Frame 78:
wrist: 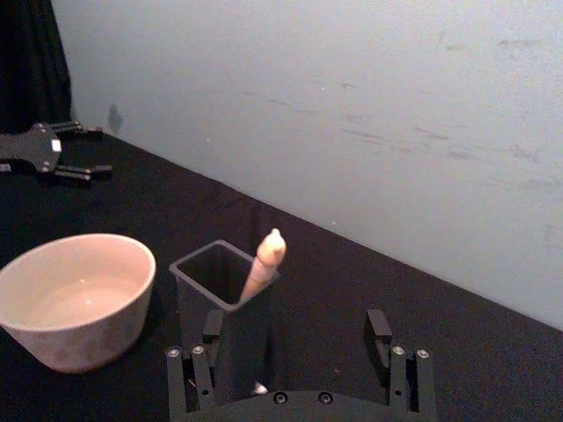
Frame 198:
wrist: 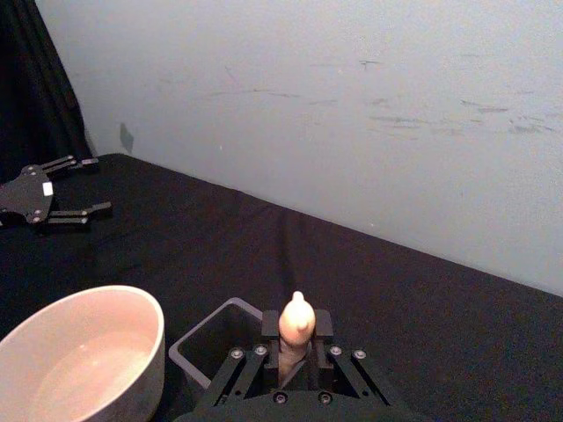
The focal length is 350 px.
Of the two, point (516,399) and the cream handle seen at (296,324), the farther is point (516,399).
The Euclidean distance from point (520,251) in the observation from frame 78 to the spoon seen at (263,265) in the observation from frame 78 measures 33 centimetres.
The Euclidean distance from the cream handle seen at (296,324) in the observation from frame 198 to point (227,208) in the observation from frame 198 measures 43 centimetres.
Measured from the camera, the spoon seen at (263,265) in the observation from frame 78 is 23 centimetres away.
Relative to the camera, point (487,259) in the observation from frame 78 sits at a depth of 42 centimetres.
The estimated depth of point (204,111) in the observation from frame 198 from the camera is 58 centimetres.
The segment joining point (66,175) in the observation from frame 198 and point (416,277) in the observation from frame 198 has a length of 42 centimetres.
